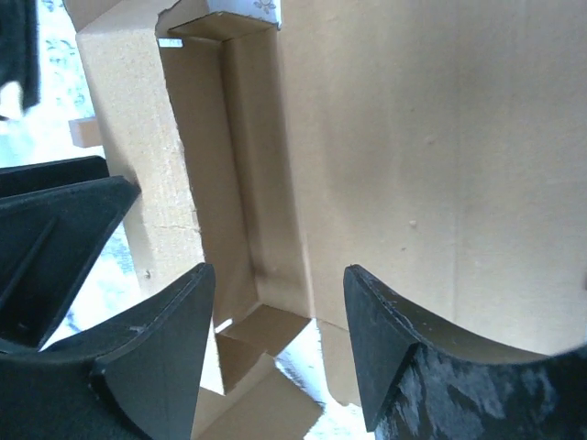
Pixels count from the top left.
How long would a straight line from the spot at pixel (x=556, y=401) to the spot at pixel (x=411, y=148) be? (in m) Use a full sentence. The segment joining the spot at pixel (x=556, y=401) and the spot at pixel (x=411, y=148) has a length of 0.150 m.
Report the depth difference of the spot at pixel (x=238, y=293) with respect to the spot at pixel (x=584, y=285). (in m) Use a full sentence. The front-to-back separation from the spot at pixel (x=584, y=285) back to the spot at pixel (x=238, y=293) is 0.109 m.
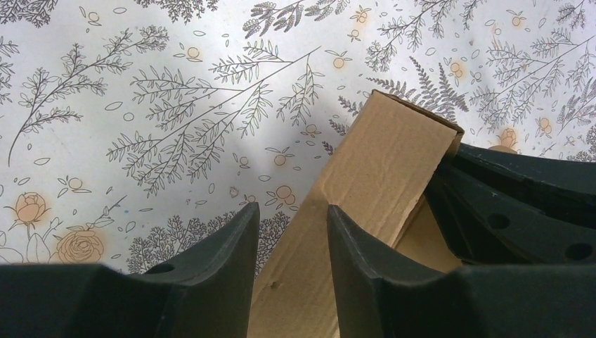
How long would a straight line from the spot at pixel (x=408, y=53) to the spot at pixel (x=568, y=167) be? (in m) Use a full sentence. The segment joining the spot at pixel (x=408, y=53) and the spot at pixel (x=568, y=167) has a length of 0.151 m.
